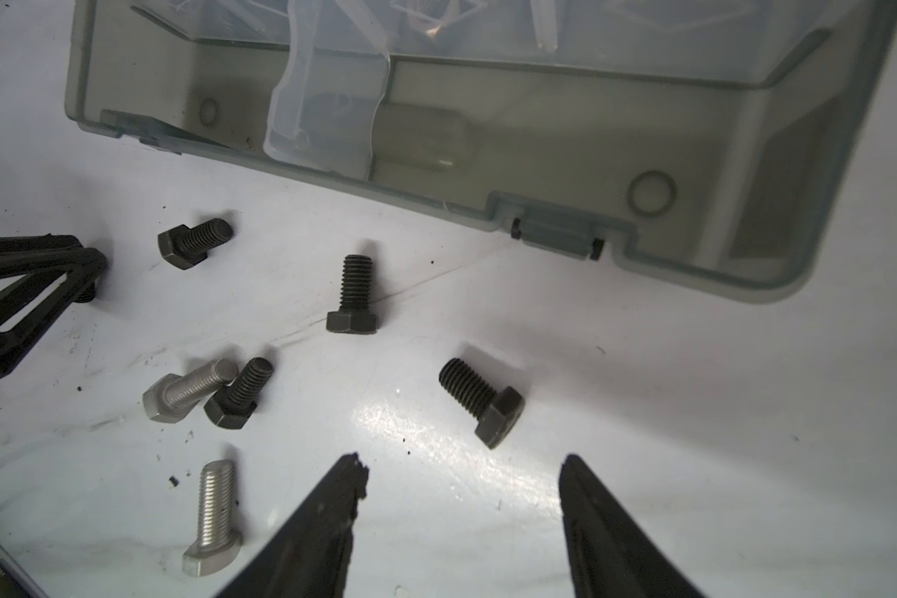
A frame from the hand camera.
Question: fingers to the silver screws seen at 214,522 how far
Tell me briefly.
Answer: About 17.9cm straight-line.

Question: Gripper aimed at the black screws seen at 353,295, within 3cm? (yes/no)
Answer: no

Question: Would the gripper still be short of the black screws seen at 353,295 after advancing 10cm in the direction it points? (yes/no)
Answer: no

